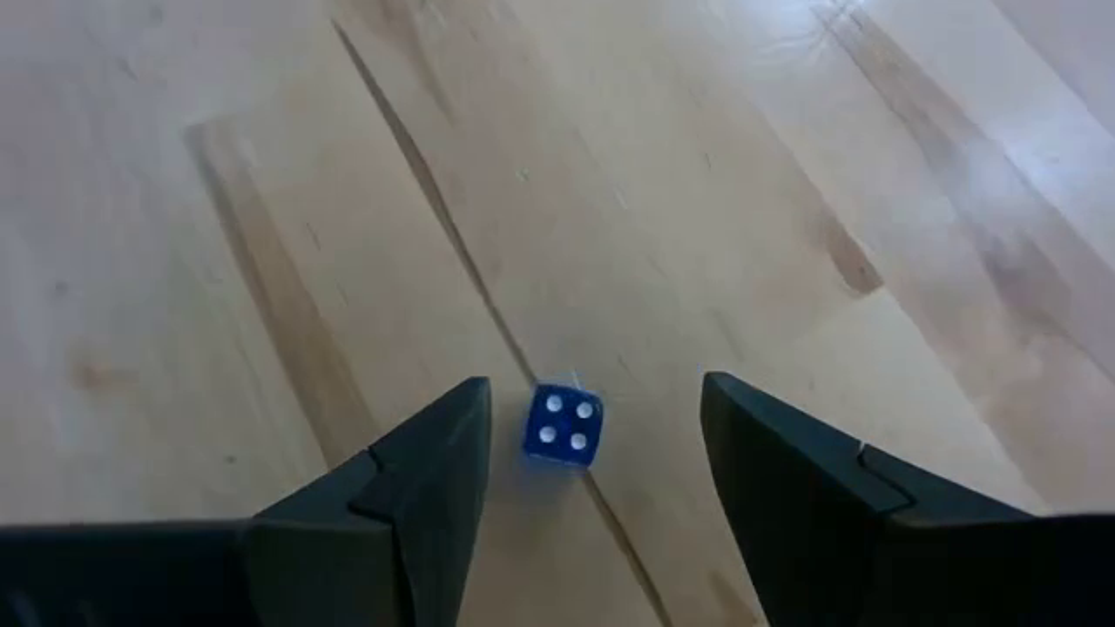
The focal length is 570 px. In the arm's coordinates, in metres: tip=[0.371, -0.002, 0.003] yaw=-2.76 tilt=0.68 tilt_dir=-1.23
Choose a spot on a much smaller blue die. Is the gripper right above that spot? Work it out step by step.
Much smaller blue die: at (567, 408)
Where the gripper would land: (608, 407)
Offset right in the picture ≈ -0.008 m
Offset up in the picture ≈ 0.000 m
Picture right, in the arm's axes = (cos(yaw), sin(yaw)) = (cos(-2.76), sin(-2.76)) = (-0.928, -0.372)
Picture up, in the arm's axes = (-sin(yaw), cos(yaw)) = (0.372, -0.928)
Move = offset right · picture right + offset up · picture up = -0.008 · (-0.928, -0.372) + 0.000 · (0.372, -0.928) = (0.007, 0.003) m
Goal = tip + move = (0.371, -0.002) + (0.007, 0.003) = (0.378, 0.001) m
Length of the move = √(0.007² + 0.003²) = 0.008 m
Lined up (within 0.02 m)? 0.008 < 0.02, so yes
